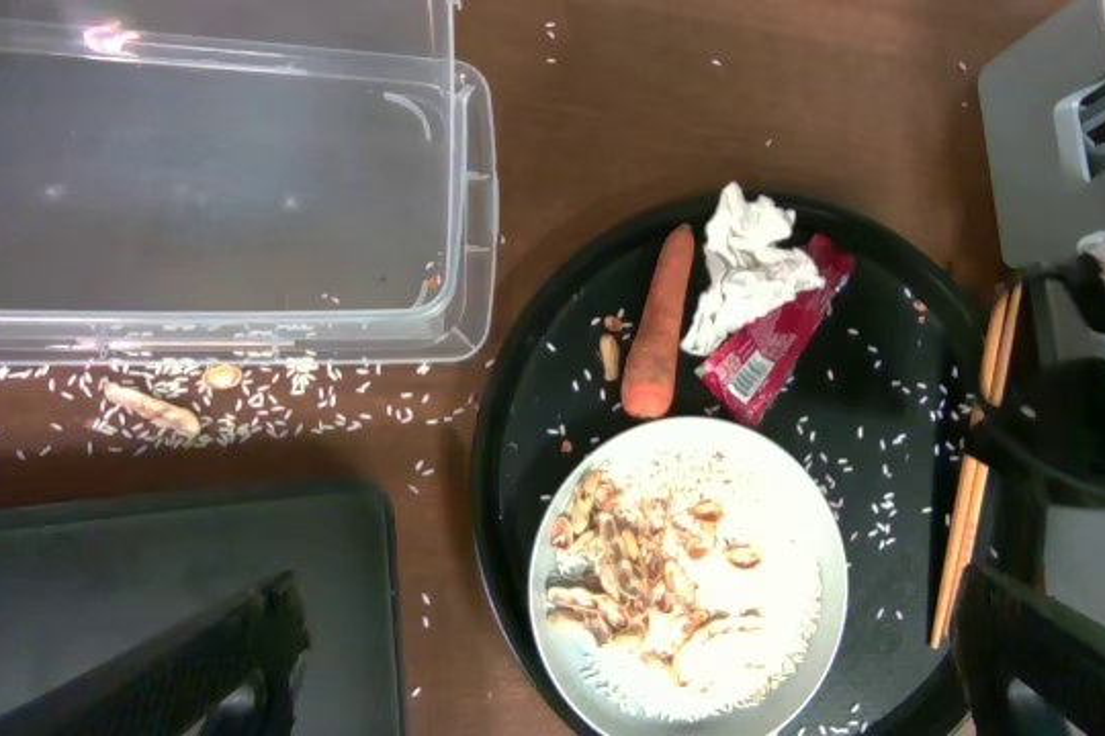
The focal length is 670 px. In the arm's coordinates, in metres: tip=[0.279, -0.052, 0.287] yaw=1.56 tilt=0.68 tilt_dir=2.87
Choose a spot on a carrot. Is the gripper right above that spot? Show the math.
Carrot: at (655, 350)
Where the gripper would land: (527, 528)
Offset right in the picture ≈ 0.069 m
Offset up in the picture ≈ 0.101 m
Picture right, in the arm's axes = (cos(yaw), sin(yaw)) = (cos(1.56), sin(1.56)) = (0.011, 1.000)
Picture up, in the arm's axes = (-sin(yaw), cos(yaw)) = (-1.000, 0.011)
Move = offset right · picture right + offset up · picture up = 0.069 · (0.011, 1.000) + 0.101 · (-1.000, 0.011) = (-0.100, 0.070) m
Goal = tip + move = (0.279, -0.052) + (-0.100, 0.070) = (0.179, 0.018) m
Distance to move = √((-0.100)² + 0.070²) = 0.122 m
Lined up (within 0.02 m)? 0.122 ≥ 0.02, so no
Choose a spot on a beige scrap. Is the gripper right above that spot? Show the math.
Beige scrap: at (172, 418)
Where the gripper would land: (527, 528)
Offset right in the picture ≈ -0.191 m
Offset up in the picture ≈ 0.056 m
Picture right, in the arm's axes = (cos(yaw), sin(yaw)) = (cos(1.56), sin(1.56)) = (0.011, 1.000)
Picture up, in the arm's axes = (-sin(yaw), cos(yaw)) = (-1.000, 0.011)
Move = offset right · picture right + offset up · picture up = -0.191 · (0.011, 1.000) + 0.056 · (-1.000, 0.011) = (-0.058, -0.190) m
Goal = tip + move = (0.279, -0.052) + (-0.058, -0.190) = (0.221, -0.242) m
Distance to move = √((-0.058)² + (-0.190)²) = 0.199 m
Lined up (within 0.02 m)? 0.199 ≥ 0.02, so no
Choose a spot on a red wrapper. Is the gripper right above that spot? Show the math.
Red wrapper: at (745, 371)
Where the gripper would land: (527, 528)
Offset right in the picture ≈ 0.131 m
Offset up in the picture ≈ 0.095 m
Picture right, in the arm's axes = (cos(yaw), sin(yaw)) = (cos(1.56), sin(1.56)) = (0.011, 1.000)
Picture up, in the arm's axes = (-sin(yaw), cos(yaw)) = (-1.000, 0.011)
Move = offset right · picture right + offset up · picture up = 0.131 · (0.011, 1.000) + 0.095 · (-1.000, 0.011) = (-0.094, 0.132) m
Goal = tip + move = (0.279, -0.052) + (-0.094, 0.132) = (0.185, 0.080) m
Distance to move = √((-0.094)² + 0.132²) = 0.162 m
Lined up (within 0.02 m)? 0.162 ≥ 0.02, so no
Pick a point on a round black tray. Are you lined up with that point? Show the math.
Round black tray: at (891, 687)
Where the gripper would land: (527, 528)
Offset right in the picture ≈ 0.227 m
Offset up in the picture ≈ -0.098 m
Picture right, in the arm's axes = (cos(yaw), sin(yaw)) = (cos(1.56), sin(1.56)) = (0.011, 1.000)
Picture up, in the arm's axes = (-sin(yaw), cos(yaw)) = (-1.000, 0.011)
Move = offset right · picture right + offset up · picture up = 0.227 · (0.011, 1.000) + (-0.098) · (-1.000, 0.011) = (0.100, 0.226) m
Goal = tip + move = (0.279, -0.052) + (0.100, 0.226) = (0.379, 0.174) m
Distance to move = √(0.100² + 0.226²) = 0.247 m
Lined up (within 0.02 m)? 0.247 ≥ 0.02, so no
